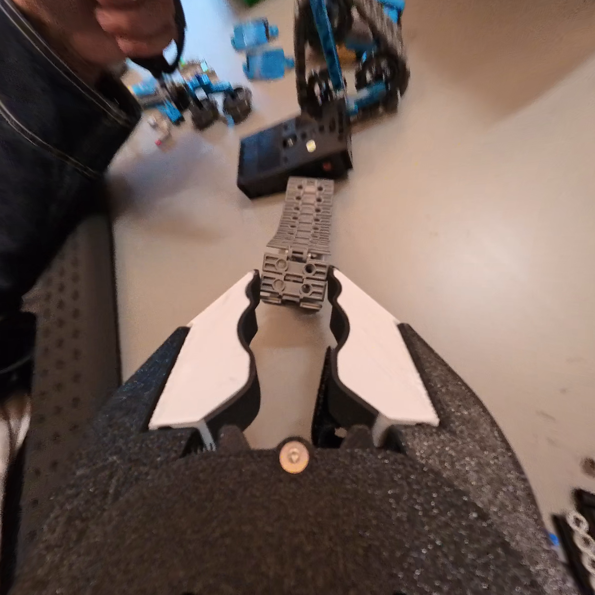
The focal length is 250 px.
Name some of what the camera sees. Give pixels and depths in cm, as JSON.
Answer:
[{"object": "grey tread belt", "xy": [302, 238], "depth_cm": 15.5}, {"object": "black box", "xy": [273, 157], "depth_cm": 22.2}, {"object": "desk", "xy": [451, 257], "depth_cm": 17.9}]

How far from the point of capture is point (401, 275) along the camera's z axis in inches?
7.33

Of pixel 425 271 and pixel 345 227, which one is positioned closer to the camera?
pixel 425 271

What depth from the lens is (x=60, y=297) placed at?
0.865 feet

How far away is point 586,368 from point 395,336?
0.140 metres

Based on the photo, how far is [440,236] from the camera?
0.610 ft

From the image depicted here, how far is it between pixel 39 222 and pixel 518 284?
44.0 centimetres

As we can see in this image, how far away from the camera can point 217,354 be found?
80 millimetres

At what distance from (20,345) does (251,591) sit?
457 mm

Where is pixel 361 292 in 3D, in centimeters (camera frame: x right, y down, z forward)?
(2.9, -0.2, 11.2)

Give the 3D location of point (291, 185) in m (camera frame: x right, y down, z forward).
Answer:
(-0.005, -0.080, 0.178)

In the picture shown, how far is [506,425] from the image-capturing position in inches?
5.61

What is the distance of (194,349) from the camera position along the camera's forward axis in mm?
83

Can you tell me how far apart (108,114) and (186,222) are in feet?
0.388

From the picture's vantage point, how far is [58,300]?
0.264 metres

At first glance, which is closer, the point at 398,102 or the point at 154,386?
the point at 154,386

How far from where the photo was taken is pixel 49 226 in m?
0.277

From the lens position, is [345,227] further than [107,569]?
Yes
